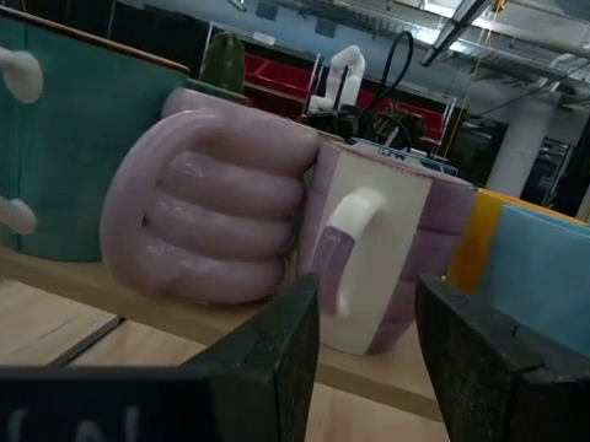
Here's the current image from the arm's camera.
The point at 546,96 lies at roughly 4049 millimetres from the camera.
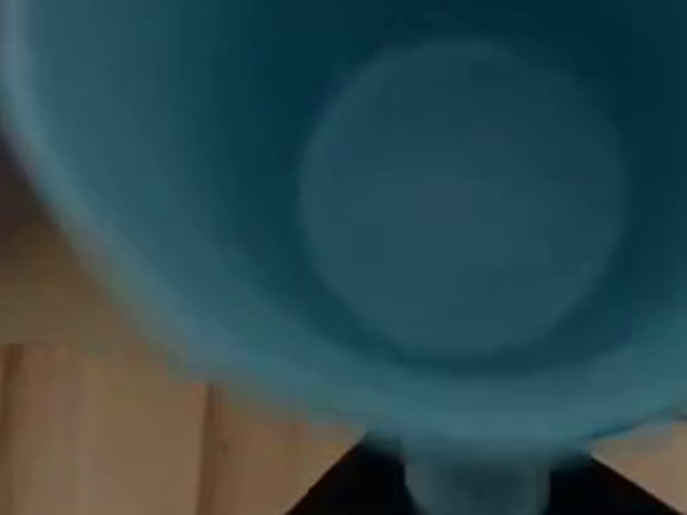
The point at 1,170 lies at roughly 132 millimetres from the camera.
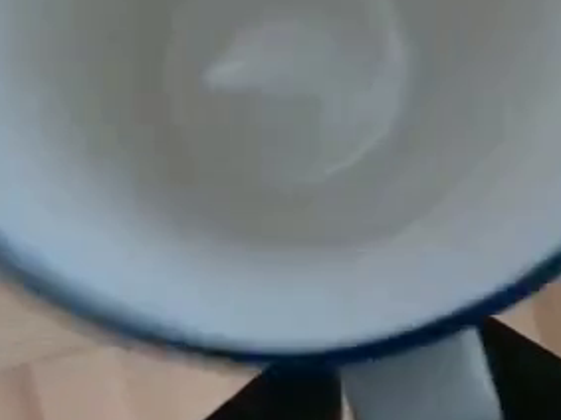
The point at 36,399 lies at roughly 318 millimetres from the camera.
